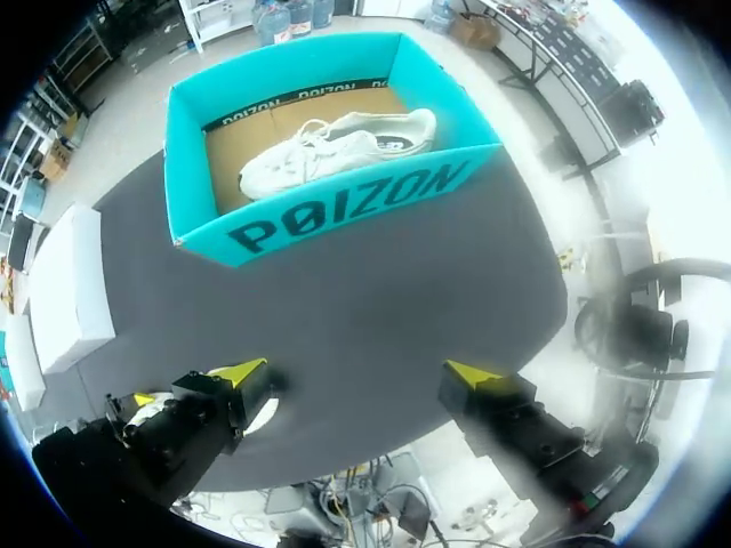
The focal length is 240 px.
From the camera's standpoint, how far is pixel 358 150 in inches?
10.89

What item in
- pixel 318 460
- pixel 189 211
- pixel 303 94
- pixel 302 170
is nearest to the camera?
pixel 189 211

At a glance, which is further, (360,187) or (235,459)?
(235,459)

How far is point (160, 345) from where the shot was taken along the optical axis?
301mm

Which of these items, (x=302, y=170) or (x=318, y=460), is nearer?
(x=302, y=170)

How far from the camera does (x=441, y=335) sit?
36.5 cm

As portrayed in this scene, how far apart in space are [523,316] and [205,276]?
57.9 cm

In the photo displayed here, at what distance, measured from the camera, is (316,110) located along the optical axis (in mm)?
375

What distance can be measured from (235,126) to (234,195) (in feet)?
0.519

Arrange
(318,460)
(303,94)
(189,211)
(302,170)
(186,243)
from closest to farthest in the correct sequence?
(186,243) < (189,211) < (302,170) < (318,460) < (303,94)

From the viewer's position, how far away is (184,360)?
30.6cm

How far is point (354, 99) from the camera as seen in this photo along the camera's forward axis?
15.24 inches

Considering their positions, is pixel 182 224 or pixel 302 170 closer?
pixel 182 224

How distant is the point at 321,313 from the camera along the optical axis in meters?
0.345

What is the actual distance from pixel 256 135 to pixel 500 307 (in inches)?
21.40

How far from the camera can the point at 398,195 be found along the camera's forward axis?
31.6 cm

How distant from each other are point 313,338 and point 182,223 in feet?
0.772

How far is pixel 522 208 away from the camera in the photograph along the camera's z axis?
418 mm

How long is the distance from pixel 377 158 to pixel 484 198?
249 mm

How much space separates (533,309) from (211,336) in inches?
23.43

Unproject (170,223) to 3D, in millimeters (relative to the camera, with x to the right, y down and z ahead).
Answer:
(-182, -50, 178)

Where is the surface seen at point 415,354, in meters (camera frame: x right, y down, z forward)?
(0.089, 0.124, 0.356)

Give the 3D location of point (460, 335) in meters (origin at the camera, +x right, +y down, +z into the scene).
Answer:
(0.171, 0.100, 0.369)
